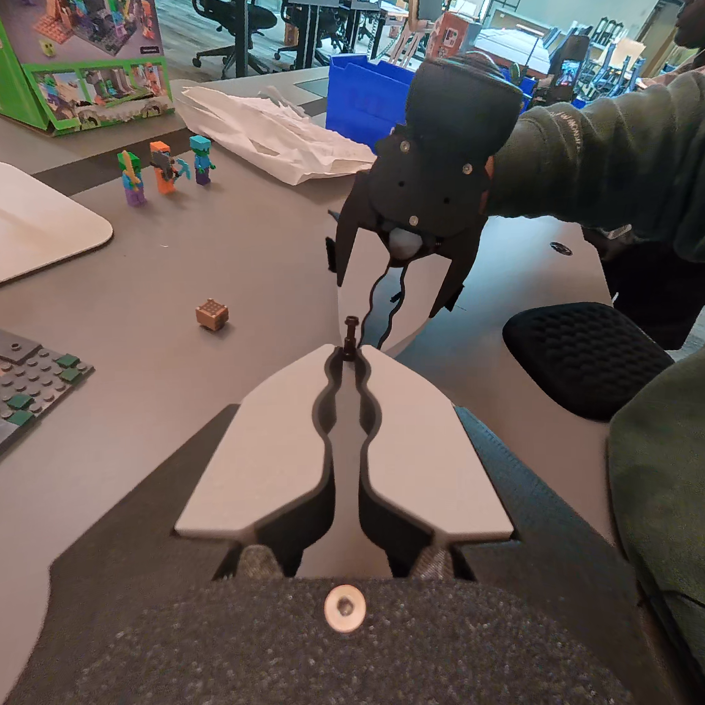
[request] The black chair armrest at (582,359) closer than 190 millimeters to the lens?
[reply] no
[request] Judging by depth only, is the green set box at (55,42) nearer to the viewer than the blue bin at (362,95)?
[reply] yes
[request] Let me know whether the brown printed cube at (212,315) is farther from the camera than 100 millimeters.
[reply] yes
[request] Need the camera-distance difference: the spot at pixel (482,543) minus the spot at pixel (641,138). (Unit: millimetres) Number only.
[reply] -210
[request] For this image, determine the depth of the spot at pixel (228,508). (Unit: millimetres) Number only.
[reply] 65
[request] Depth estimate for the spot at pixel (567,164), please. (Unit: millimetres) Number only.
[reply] 275
